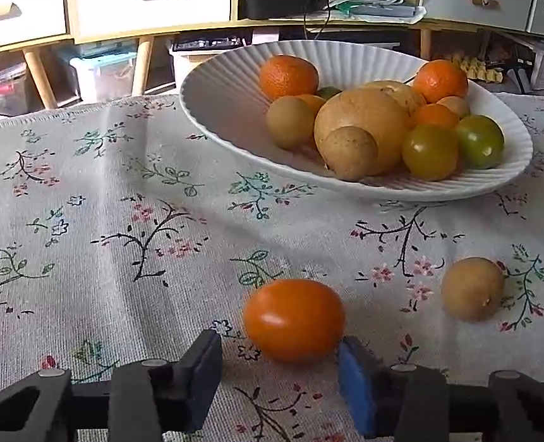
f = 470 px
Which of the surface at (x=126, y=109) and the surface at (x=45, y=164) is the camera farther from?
surface at (x=126, y=109)
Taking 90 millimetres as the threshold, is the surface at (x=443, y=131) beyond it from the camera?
yes
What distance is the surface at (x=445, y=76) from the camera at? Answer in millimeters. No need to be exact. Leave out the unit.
274
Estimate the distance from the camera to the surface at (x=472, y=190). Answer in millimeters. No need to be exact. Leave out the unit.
193
